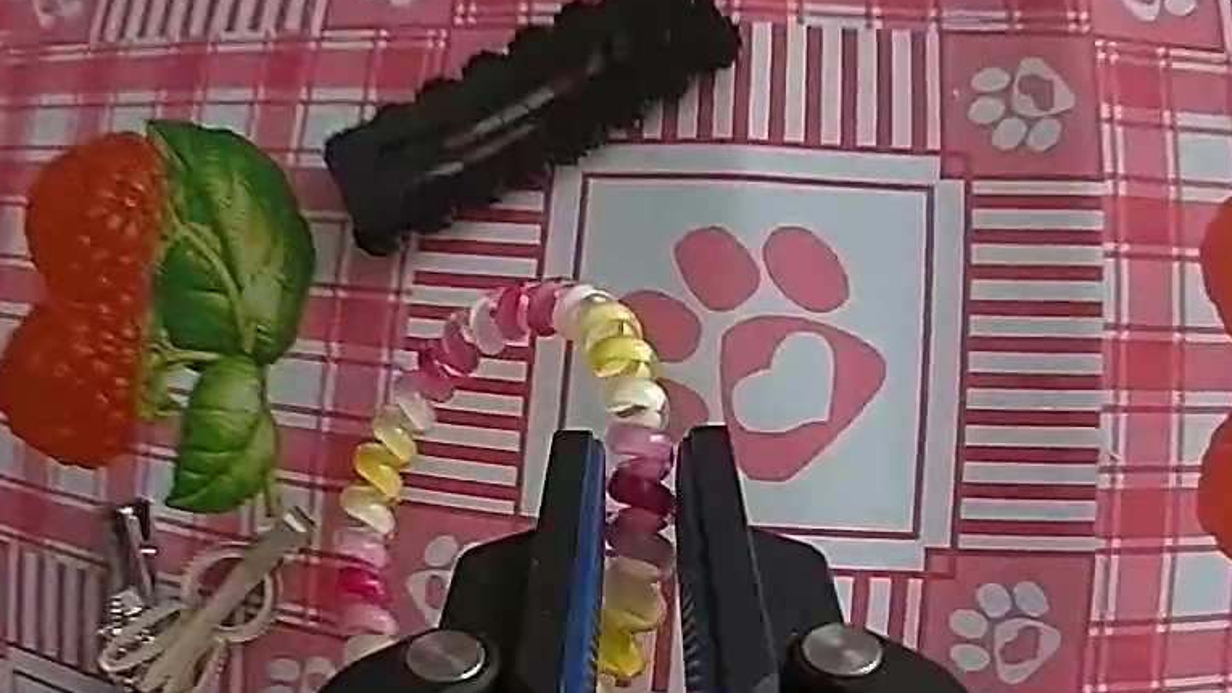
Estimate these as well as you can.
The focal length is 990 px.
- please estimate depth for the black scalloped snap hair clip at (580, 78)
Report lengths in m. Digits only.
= 0.184
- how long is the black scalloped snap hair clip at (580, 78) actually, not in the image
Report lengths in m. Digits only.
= 0.079
